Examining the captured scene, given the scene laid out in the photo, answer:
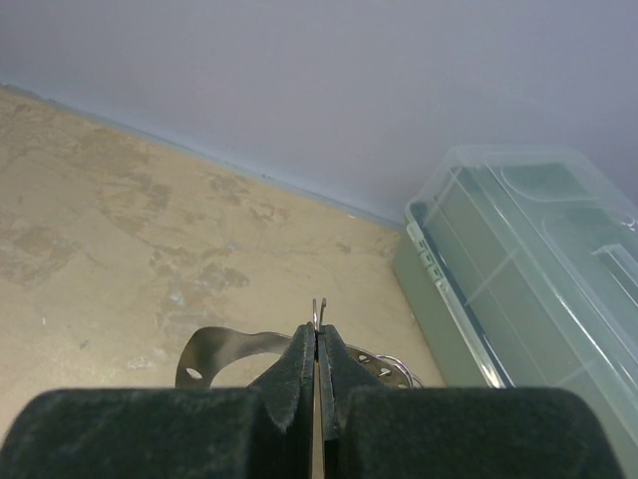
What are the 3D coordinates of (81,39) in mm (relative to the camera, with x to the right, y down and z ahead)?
(-354, -297, 645)

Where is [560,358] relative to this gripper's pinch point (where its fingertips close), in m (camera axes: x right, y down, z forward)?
(0.200, 0.070, 0.203)

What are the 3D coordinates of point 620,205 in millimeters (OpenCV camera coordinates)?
(324, -37, 459)

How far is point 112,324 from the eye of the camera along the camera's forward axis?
0.477 metres

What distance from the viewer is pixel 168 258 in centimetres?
55.1

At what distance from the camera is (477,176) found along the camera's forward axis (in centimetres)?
44.7

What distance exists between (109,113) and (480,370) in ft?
2.197

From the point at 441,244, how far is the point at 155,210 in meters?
0.383

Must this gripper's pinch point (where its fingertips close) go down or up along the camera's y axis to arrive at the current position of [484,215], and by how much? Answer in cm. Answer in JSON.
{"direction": "up", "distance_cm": 5.2}

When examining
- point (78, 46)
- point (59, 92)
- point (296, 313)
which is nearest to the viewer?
point (296, 313)

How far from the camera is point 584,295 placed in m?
0.354

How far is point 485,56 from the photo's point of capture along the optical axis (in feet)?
1.656

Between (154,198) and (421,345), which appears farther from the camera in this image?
(154,198)

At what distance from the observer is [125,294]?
505mm

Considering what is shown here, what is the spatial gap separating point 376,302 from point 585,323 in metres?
0.272

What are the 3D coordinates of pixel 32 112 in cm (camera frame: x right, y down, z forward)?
(-45.0, -20.0, 68.0)

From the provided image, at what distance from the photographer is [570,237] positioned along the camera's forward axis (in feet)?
1.320

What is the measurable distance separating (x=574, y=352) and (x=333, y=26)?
0.442 metres

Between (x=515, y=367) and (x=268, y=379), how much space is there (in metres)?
0.366

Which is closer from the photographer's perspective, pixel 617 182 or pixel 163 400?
pixel 163 400

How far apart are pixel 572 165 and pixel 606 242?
0.124 m

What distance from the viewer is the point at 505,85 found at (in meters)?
0.519

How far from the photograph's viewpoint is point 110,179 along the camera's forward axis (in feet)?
2.034

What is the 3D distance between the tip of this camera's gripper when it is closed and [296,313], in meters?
0.395

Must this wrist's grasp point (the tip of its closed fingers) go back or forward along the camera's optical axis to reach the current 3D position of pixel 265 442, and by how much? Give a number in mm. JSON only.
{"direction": "back", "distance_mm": 105}

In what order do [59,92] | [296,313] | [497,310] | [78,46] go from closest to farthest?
[497,310]
[296,313]
[78,46]
[59,92]

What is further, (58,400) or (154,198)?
(154,198)
